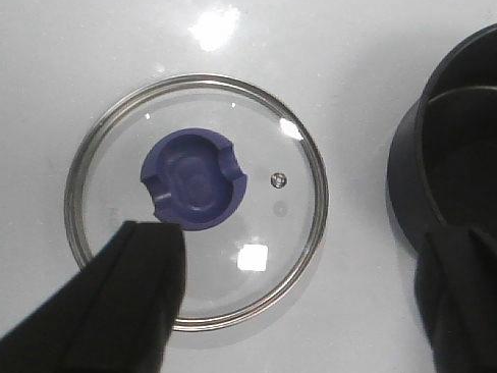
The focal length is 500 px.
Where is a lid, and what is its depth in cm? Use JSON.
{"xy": [205, 154], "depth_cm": 30.1}
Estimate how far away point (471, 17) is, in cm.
40.5
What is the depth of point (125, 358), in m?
0.072
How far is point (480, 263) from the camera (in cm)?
9.6
